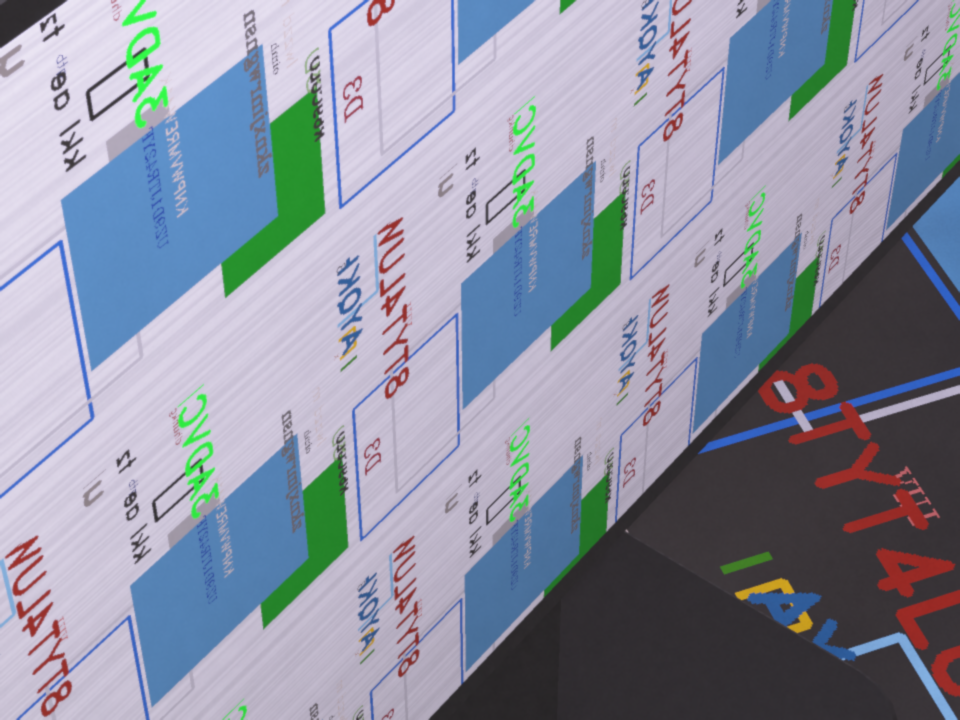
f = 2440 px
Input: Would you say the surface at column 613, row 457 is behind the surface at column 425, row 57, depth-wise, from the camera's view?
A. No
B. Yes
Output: B. Yes
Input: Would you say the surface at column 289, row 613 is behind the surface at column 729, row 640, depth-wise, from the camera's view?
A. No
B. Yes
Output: A. No
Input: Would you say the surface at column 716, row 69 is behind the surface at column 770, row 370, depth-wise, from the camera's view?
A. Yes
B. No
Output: B. No
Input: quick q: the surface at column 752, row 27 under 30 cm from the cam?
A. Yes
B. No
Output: B. No
